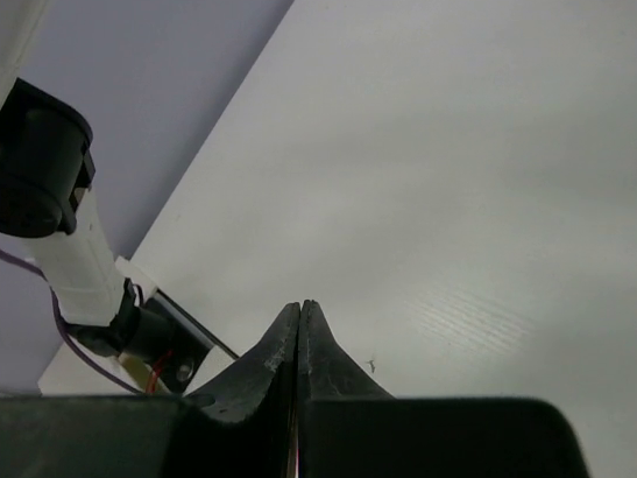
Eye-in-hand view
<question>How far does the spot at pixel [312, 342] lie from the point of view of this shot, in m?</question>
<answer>0.103 meters</answer>
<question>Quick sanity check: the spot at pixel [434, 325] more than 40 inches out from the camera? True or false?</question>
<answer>false</answer>
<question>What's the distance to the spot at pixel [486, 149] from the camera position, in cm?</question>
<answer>45.3 centimeters</answer>
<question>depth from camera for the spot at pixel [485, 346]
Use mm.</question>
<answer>366 millimeters</answer>
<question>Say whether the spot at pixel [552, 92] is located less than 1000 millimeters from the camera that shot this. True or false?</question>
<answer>true</answer>
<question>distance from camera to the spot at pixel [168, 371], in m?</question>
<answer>0.601 meters</answer>
